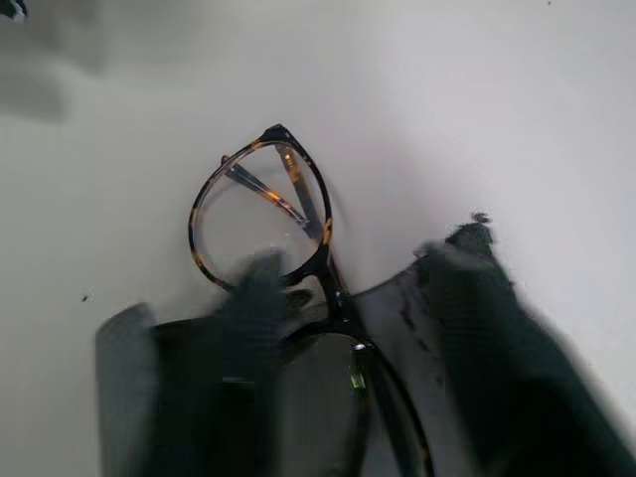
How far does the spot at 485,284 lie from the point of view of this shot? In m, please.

0.066 metres.

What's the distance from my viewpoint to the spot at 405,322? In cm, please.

10.1 centimetres.

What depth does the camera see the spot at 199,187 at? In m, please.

0.140 metres.

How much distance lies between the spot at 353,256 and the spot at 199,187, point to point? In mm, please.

62 millimetres.

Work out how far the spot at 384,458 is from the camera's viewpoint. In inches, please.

3.6 inches.

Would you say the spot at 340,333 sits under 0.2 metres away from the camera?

Yes.

